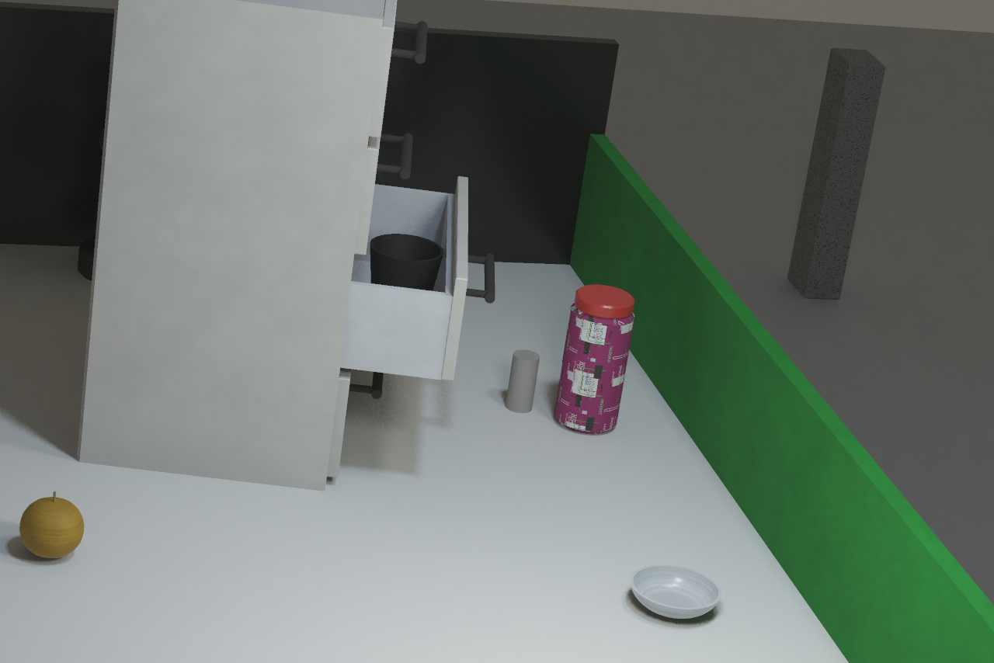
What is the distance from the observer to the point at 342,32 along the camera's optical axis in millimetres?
2566

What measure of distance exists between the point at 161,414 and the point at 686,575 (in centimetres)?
55.3

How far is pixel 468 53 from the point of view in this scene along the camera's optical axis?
3.302 meters

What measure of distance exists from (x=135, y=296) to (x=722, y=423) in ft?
2.168

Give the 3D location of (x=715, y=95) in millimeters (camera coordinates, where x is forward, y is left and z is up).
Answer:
(6909, -561, 607)

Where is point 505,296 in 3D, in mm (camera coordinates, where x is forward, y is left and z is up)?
(3320, -10, 44)

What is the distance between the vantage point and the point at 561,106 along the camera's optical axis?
11.025 ft

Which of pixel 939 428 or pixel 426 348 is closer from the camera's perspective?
pixel 426 348

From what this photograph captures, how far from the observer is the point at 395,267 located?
2780 millimetres

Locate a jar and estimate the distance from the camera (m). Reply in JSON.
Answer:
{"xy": [595, 359], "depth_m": 2.931}

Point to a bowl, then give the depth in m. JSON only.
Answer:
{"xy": [675, 591], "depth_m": 2.641}

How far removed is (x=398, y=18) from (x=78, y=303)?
13.568 feet

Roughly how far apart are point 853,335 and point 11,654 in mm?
3321

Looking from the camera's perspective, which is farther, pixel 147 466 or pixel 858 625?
pixel 147 466

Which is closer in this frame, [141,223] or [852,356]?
[141,223]

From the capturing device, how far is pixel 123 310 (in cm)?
267.4

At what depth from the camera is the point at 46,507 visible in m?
2.518

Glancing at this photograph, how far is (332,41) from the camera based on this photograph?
8.430 ft

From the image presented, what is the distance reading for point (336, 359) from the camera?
269.5 centimetres
